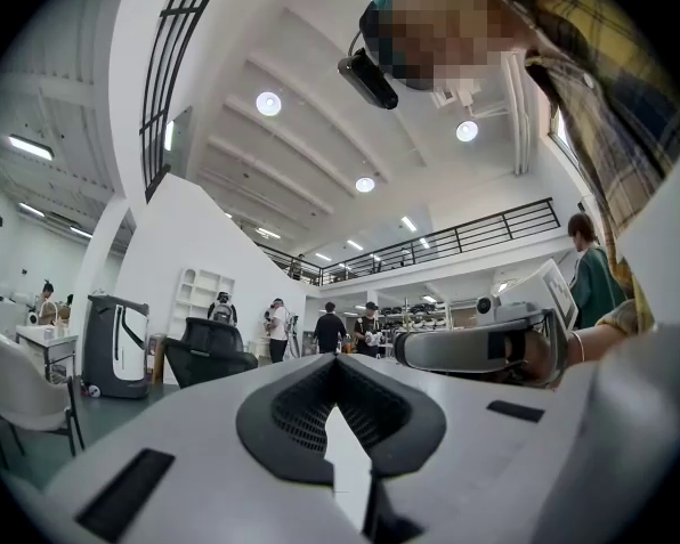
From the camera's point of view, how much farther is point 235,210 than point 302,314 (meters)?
~2.41 metres
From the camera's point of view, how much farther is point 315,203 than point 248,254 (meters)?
~3.10 metres
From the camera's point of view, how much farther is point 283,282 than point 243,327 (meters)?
~1.09 metres
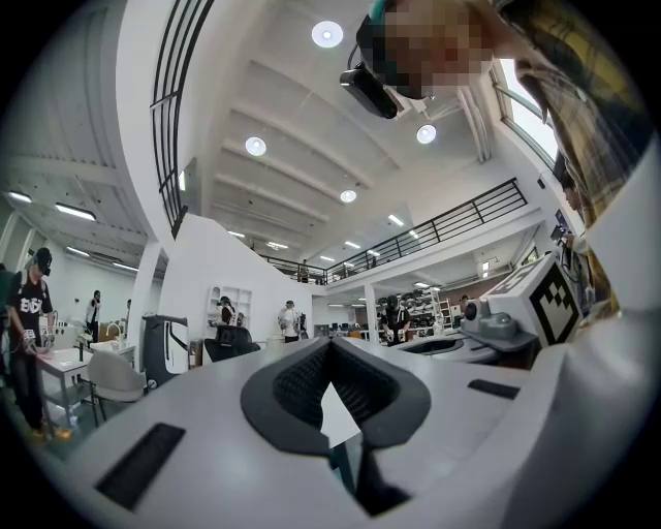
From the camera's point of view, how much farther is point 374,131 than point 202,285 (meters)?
~0.81 metres
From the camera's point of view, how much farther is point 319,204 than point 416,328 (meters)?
~2.96 metres
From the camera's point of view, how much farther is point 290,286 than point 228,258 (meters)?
~0.95 metres
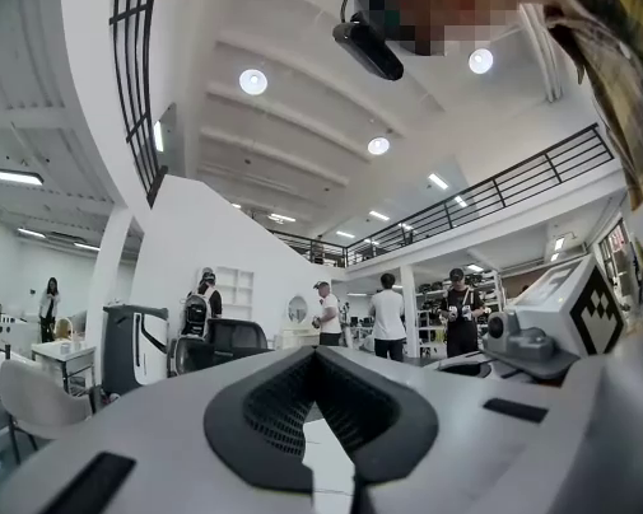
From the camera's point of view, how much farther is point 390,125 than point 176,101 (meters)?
~1.88 metres
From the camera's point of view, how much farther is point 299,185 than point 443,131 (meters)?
~2.75 metres
